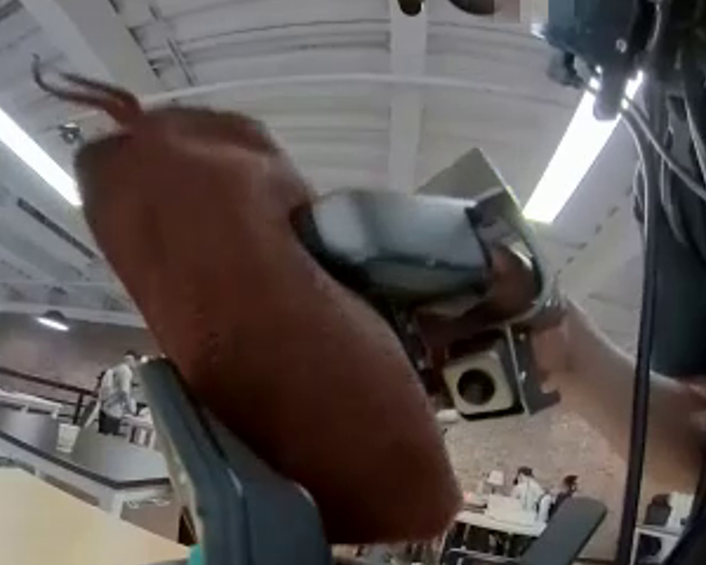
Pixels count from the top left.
The depth at the point at column 307, row 95 is 224.6 centimetres.
The depth at the point at column 551, row 295 is 18.5 centimetres.
The depth at the point at column 62, row 121 is 222.0 centimetres.
The depth at the point at column 248, row 217 is 10.2 centimetres.
The depth at the point at column 427, row 278 is 13.3 centimetres.
The depth at the point at column 274, row 406 is 8.5 centimetres.
Taking depth into account, the point at column 125, row 335 and the point at column 248, row 217 are 459.7 centimetres apart.
The estimated depth of the point at column 125, row 335 from the camera is 374.7 centimetres.
